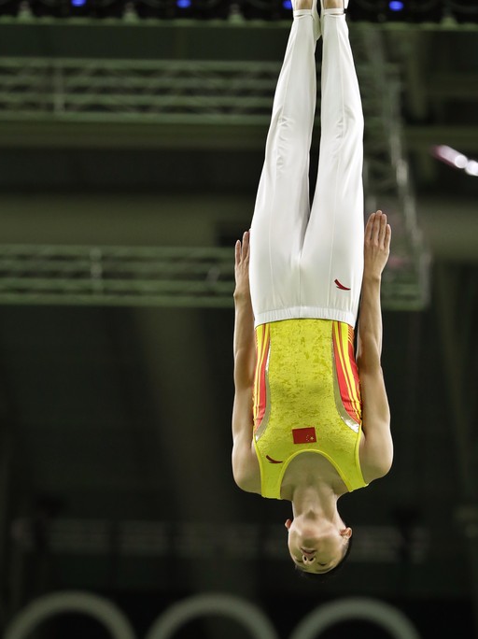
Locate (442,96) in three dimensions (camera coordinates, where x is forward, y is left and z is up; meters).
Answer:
(19.50, -1.65, 1.81)

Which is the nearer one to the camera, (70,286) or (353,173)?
(353,173)

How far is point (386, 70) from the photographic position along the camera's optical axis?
18.2 meters

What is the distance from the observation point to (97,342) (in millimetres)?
21185

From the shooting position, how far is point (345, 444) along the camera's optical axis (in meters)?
8.92

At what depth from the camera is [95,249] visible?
18638 mm

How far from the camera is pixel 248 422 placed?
369 inches

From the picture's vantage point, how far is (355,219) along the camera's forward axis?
9.11 m

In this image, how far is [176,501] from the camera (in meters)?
20.6

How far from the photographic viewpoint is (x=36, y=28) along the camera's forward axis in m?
19.2

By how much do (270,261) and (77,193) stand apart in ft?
34.4

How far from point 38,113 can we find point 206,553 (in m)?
4.33

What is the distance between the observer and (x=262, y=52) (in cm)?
1941

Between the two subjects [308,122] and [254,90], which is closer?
[308,122]

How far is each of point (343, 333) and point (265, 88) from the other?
9238mm

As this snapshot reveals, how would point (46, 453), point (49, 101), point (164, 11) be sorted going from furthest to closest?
point (46, 453)
point (49, 101)
point (164, 11)

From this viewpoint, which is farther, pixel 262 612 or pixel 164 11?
pixel 262 612

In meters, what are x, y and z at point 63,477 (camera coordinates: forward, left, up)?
(20.95, 1.53, -1.38)

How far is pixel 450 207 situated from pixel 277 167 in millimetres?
10260

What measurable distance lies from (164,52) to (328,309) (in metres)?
11.0

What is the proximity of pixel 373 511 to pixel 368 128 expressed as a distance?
4.77 m

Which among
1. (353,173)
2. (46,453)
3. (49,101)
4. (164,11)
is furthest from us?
(46,453)

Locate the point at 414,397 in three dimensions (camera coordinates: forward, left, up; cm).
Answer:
(2064, -150, -67)
